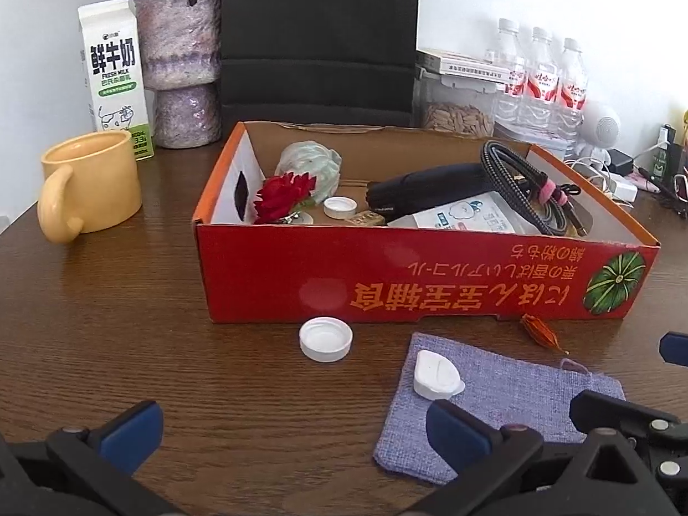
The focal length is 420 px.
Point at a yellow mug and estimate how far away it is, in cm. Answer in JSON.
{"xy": [93, 189], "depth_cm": 33.3}
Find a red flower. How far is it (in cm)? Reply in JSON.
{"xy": [284, 192], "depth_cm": 31.5}
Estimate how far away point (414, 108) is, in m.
0.521
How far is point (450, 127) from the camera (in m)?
0.495
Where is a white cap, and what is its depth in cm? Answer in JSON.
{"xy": [325, 338], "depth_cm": 23.4}
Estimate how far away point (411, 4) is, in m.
0.402
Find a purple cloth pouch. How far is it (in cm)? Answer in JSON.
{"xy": [519, 408], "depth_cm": 19.8}
